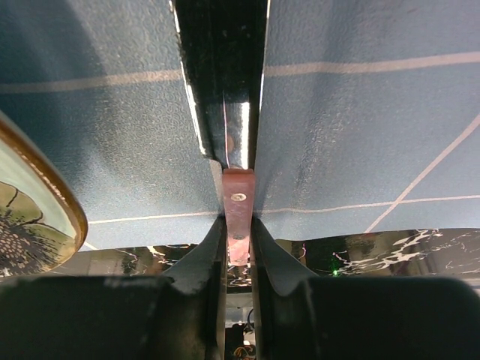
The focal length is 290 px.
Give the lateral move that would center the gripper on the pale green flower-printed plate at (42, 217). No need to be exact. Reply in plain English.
6cm to the left, roughly.
